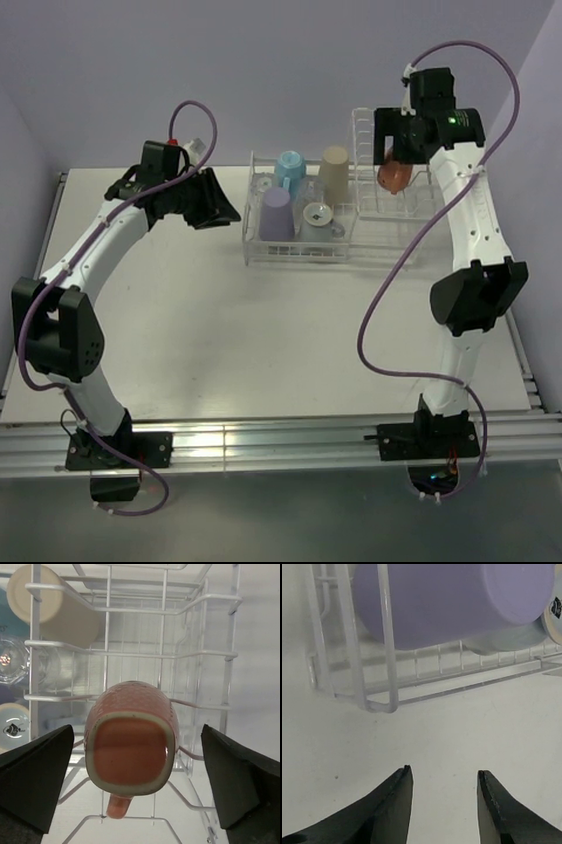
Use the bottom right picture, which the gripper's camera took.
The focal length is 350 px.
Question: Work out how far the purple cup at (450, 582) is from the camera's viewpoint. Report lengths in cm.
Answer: 19.6

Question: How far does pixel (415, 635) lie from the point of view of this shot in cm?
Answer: 25.1

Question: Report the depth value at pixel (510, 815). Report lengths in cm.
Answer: 8.9

